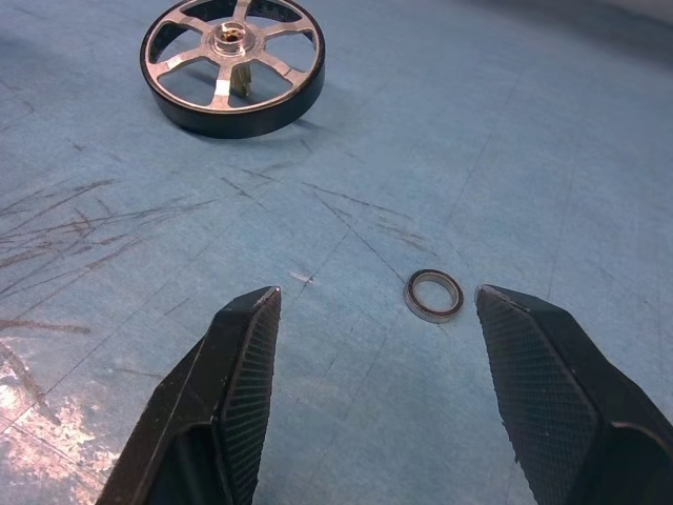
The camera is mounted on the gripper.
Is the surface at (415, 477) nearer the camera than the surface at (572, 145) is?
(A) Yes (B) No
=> (A) Yes
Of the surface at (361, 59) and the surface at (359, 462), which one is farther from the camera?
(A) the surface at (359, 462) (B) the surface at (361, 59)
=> (B) the surface at (361, 59)
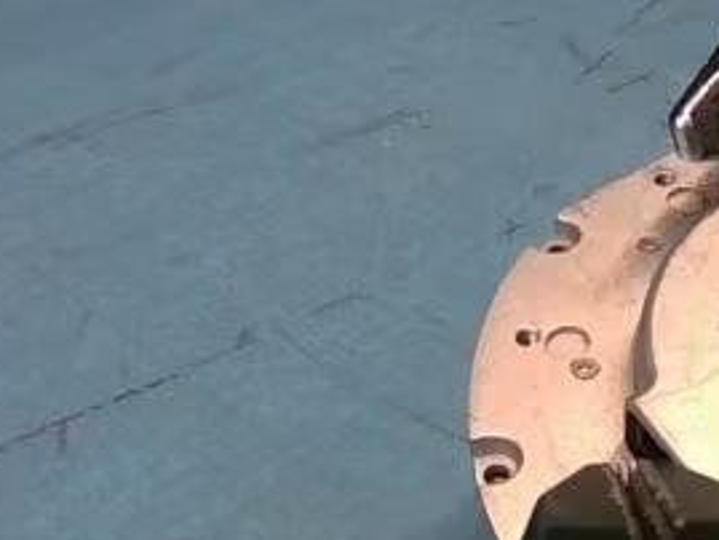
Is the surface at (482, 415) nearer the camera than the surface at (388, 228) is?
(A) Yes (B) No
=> (A) Yes
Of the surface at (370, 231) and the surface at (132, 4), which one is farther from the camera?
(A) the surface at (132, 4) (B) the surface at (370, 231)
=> (A) the surface at (132, 4)
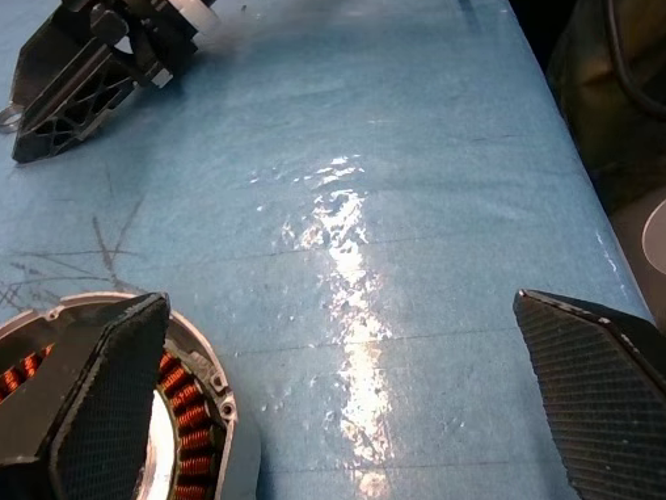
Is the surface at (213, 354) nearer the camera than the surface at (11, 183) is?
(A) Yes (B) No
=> (A) Yes
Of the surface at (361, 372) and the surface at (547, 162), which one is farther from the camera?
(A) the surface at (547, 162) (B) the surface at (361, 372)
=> (A) the surface at (547, 162)
